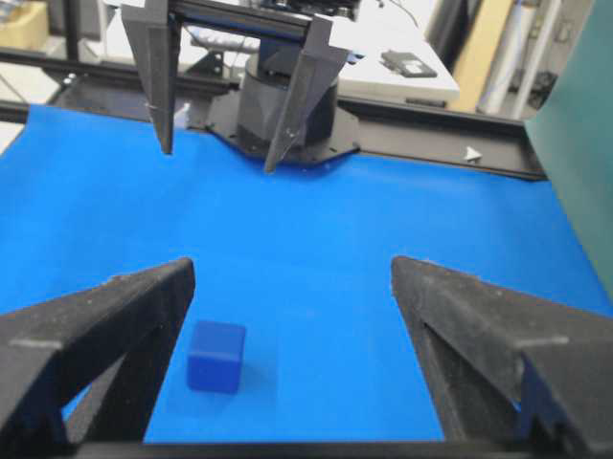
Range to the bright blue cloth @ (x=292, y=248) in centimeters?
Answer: 64.0 cm.
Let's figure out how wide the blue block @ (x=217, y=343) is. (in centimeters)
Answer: 3.8 cm.
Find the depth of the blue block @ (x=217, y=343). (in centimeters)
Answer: 45.7 cm.
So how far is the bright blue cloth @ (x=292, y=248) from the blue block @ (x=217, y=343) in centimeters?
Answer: 20.2 cm.
